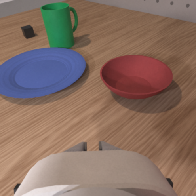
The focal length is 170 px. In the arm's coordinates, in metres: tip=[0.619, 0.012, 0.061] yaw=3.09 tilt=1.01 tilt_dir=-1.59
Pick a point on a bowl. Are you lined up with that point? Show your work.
Bowl: pixel (135, 76)
Going straight down, the gripper lands at: (96, 178)
Offset right in the picture ≈ 0.092 m
Offset up in the picture ≈ 0.202 m
Picture right, in the arm's axes = (cos(yaw), sin(yaw)) = (cos(3.09), sin(3.09)) = (-0.999, 0.052)
Picture up, in the arm's axes = (-sin(yaw), cos(yaw)) = (-0.052, -0.999)
Move = offset right × picture right + offset up × picture up = 0.092 × (-0.999, 0.052) + 0.202 × (-0.052, -0.999) = (-0.102, -0.197) m
Goal = tip + move = (0.619, 0.012) + (-0.102, -0.197) = (0.517, -0.185) m
Length of the move = √((-0.102)² + (-0.197)²) = 0.222 m
Lined up (within 0.02 m)? 0.222 ≥ 0.02, so no
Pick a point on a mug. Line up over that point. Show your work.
Mug: pixel (59, 24)
Going straight down, the gripper lands at: (96, 178)
Offset right in the picture ≈ -0.072 m
Offset up in the picture ≈ 0.362 m
Picture right, in the arm's axes = (cos(yaw), sin(yaw)) = (cos(3.09), sin(3.09)) = (-0.999, 0.052)
Picture up, in the arm's axes = (-sin(yaw), cos(yaw)) = (-0.052, -0.999)
Move = offset right × picture right + offset up × picture up = -0.072 × (-0.999, 0.052) + 0.362 × (-0.052, -0.999) = (0.053, -0.365) m
Goal = tip + move = (0.619, 0.012) + (0.053, -0.365) = (0.672, -0.353) m
Length of the move = √(0.053² + (-0.365)²) = 0.369 m
Lined up already (within 0.02 m)? 0.369 ≥ 0.02, so no
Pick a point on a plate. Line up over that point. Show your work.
Plate: pixel (38, 72)
Going straight down, the gripper lands at: (96, 178)
Offset right in the picture ≈ -0.120 m
Offset up in the picture ≈ 0.246 m
Picture right, in the arm's axes = (cos(yaw), sin(yaw)) = (cos(3.09), sin(3.09)) = (-0.999, 0.052)
Picture up, in the arm's axes = (-sin(yaw), cos(yaw)) = (-0.052, -0.999)
Move = offset right × picture right + offset up × picture up = -0.120 × (-0.999, 0.052) + 0.246 × (-0.052, -0.999) = (0.107, -0.252) m
Goal = tip + move = (0.619, 0.012) + (0.107, -0.252) = (0.726, -0.240) m
Length of the move = √(0.107² + (-0.252)²) = 0.274 m
Lined up already (within 0.02 m)? 0.274 ≥ 0.02, so no
